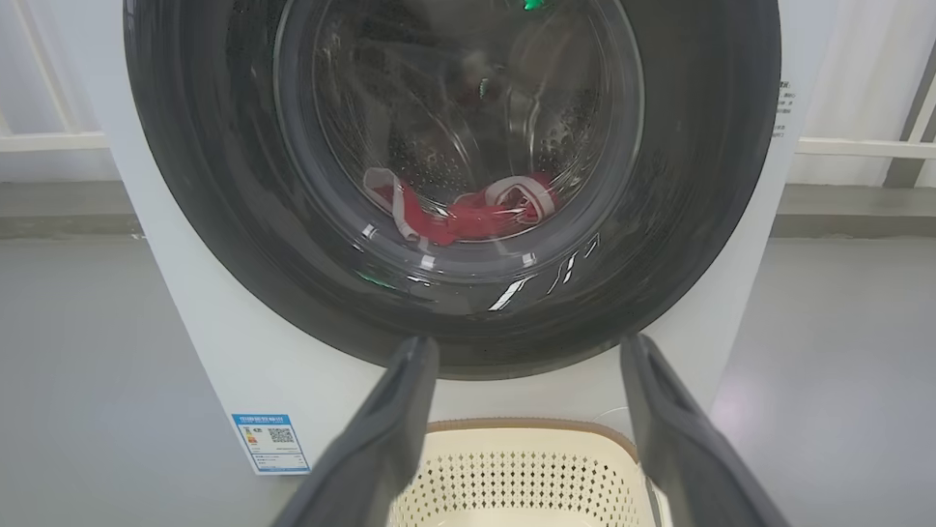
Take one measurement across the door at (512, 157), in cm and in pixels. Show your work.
Real size ≈ 48.3 cm
Edge pixels: (154, 157), (763, 157)
Size in pixels = 763 - 154 = 609 px
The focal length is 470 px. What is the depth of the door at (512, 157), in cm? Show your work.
Distance = focal length * real size / size in pixels = 470 * 48.3 / 609 = 37.3 cm
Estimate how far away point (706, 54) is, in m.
0.344
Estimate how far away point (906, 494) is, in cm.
65.5
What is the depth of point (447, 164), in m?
0.514
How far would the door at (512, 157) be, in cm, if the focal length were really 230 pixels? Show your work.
Distance = focal length * real size / size in pixels = 230 * 48.3 / 609 = 18.2 cm
